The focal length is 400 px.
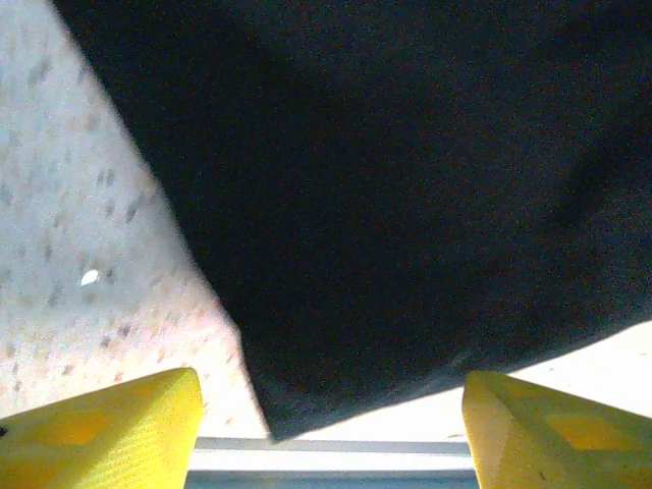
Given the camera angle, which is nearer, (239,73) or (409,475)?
(239,73)

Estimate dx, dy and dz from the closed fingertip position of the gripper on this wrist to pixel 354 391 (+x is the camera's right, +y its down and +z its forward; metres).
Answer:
(0.008, 0.016, 0.040)

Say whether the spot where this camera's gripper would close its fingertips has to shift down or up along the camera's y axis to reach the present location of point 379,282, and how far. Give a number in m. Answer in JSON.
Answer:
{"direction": "up", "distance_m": 0.022}

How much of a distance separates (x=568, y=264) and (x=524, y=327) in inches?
1.09

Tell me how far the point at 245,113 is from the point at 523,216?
3.76 inches

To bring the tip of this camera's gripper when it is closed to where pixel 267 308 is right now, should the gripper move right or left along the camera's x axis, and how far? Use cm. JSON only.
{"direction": "left", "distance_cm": 1.9}

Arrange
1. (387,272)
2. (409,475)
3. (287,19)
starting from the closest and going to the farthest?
(287,19)
(387,272)
(409,475)

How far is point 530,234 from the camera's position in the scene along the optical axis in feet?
0.443

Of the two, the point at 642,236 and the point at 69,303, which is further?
the point at 642,236

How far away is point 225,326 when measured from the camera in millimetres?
124

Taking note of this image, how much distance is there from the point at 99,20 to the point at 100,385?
0.101 meters

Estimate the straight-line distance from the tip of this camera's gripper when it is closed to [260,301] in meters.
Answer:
0.040

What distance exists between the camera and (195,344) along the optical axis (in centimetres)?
12.3

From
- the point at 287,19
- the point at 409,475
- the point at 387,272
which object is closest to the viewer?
the point at 287,19

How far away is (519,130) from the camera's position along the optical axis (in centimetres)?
12.4

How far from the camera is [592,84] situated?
12.4 centimetres

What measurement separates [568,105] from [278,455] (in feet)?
0.502

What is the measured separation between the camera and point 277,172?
11.3cm

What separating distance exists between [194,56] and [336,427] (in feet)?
0.421

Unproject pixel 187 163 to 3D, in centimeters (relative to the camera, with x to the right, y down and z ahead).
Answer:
(-3.7, -2.2, 10.7)

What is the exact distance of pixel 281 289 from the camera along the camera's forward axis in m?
0.122

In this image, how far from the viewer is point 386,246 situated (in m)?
0.125

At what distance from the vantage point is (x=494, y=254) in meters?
0.134

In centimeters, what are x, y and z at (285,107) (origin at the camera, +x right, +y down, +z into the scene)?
(-1.1, -3.7, 10.8)

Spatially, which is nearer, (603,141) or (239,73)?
(239,73)

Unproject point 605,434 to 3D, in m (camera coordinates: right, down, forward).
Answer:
(0.048, 0.032, 0.067)

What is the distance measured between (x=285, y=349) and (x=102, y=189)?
0.232 feet
